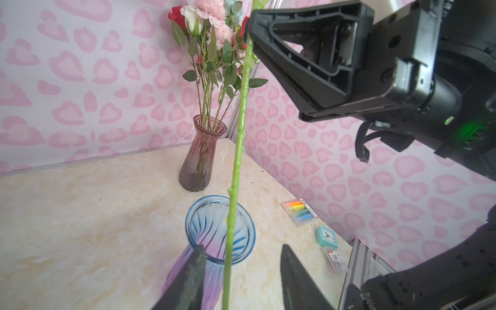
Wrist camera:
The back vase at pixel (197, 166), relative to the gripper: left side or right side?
left
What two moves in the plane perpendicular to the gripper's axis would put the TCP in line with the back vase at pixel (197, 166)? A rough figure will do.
13 cm left; 17 cm down
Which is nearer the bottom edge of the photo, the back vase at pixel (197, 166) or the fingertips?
the fingertips
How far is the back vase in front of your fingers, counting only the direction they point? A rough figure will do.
39 cm
